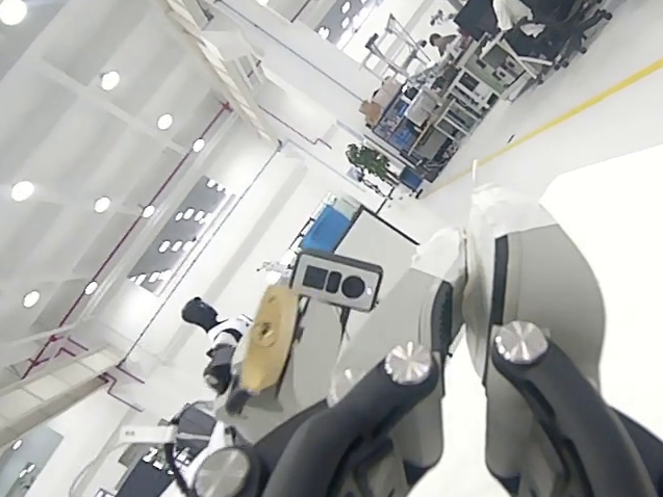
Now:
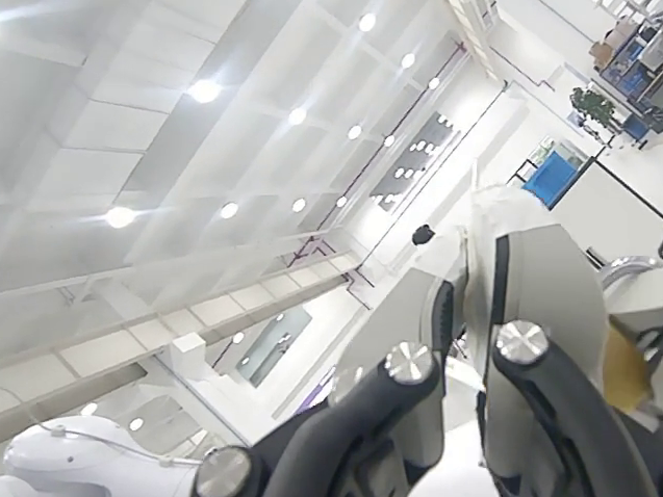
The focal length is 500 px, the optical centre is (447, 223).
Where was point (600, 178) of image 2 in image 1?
[375, 228]
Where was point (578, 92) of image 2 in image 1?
[353, 148]
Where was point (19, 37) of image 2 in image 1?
out of view
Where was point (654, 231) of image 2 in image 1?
hidden
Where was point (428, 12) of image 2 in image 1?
[185, 71]
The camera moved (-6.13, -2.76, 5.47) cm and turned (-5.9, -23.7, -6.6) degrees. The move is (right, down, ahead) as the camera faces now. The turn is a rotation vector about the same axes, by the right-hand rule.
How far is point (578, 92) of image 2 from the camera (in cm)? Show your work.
In image 1: (353, 148)
Lens distortion: small
Without the rotation = (353, 148) rotated by (5.9, 23.7, 6.6) degrees = (576, 94)
Parallax in x = 576 − 578 = -2 px, too small to triangulate
Estimated depth ≈ 608.2 cm
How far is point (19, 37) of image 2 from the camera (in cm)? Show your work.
In image 1: out of view, so can't triangulate
Estimated depth ≈ 243.9 cm
